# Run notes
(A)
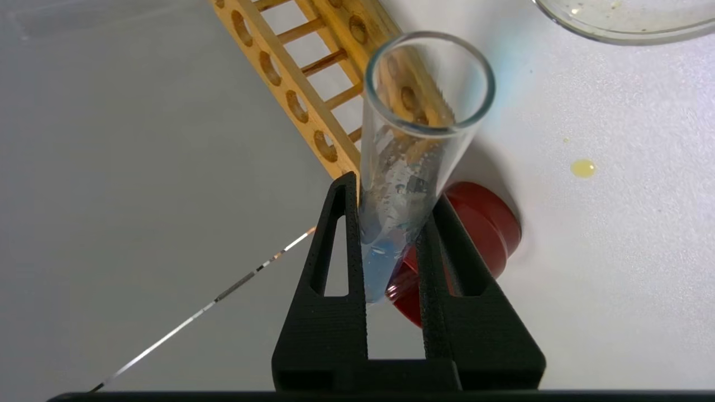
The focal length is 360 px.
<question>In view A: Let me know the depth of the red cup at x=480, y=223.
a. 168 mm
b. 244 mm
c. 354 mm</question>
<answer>b.</answer>
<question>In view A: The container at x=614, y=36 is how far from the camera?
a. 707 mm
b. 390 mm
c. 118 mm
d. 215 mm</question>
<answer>c.</answer>
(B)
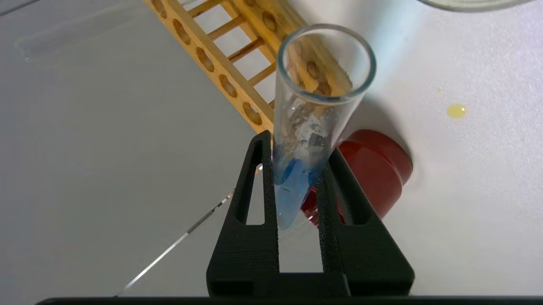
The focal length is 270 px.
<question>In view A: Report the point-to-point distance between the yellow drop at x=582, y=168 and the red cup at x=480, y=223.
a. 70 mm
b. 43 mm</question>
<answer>a.</answer>
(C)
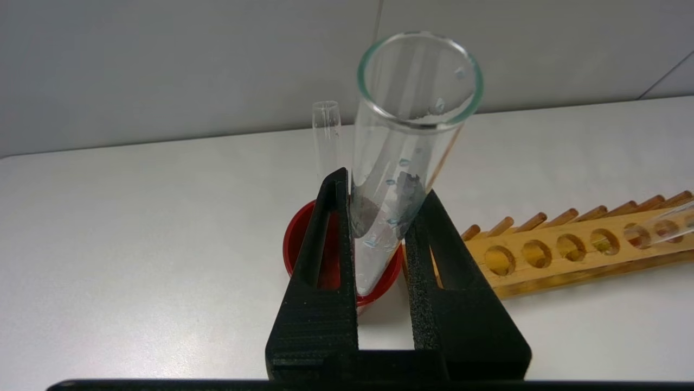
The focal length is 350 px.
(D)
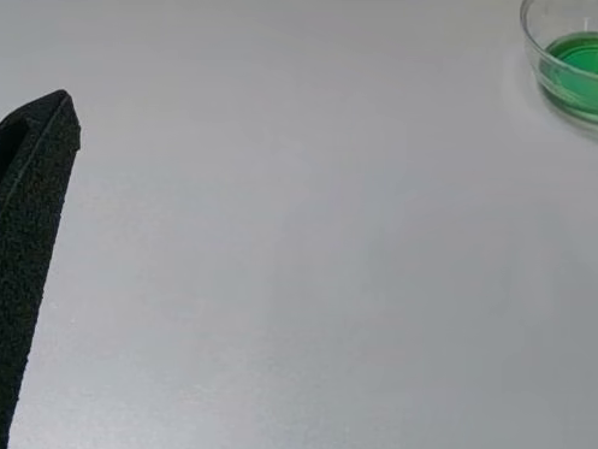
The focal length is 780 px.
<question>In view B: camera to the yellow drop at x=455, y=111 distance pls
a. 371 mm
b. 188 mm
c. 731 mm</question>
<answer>b.</answer>
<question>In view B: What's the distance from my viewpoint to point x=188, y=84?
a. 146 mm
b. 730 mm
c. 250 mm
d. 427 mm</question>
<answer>d.</answer>
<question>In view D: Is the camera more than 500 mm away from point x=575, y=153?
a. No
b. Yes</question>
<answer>a.</answer>
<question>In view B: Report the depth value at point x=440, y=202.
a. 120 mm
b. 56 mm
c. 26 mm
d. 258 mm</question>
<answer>d.</answer>
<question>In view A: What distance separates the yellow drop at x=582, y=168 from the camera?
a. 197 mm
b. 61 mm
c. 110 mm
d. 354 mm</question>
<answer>a.</answer>
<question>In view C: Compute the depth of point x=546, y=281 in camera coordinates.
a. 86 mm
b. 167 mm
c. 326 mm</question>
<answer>c.</answer>
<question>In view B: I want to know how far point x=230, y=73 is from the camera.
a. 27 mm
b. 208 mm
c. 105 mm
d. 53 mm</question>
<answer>b.</answer>
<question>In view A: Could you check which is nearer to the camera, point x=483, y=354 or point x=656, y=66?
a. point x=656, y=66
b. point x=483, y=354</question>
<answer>b.</answer>
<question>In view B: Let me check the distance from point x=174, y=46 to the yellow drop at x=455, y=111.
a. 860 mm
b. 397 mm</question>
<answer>b.</answer>
